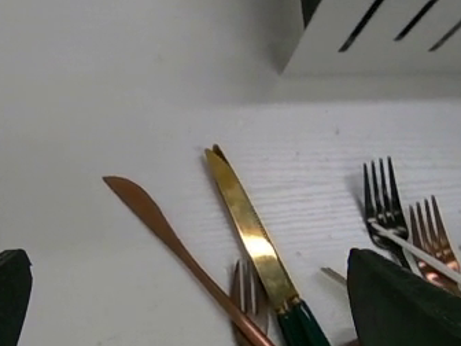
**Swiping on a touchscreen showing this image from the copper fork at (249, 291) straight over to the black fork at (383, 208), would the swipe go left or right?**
right

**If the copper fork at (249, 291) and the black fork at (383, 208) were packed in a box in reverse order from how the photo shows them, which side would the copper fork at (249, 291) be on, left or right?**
right

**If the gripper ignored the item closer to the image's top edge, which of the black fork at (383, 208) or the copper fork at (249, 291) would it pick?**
the copper fork

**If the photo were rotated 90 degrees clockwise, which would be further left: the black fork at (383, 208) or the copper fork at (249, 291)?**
the copper fork

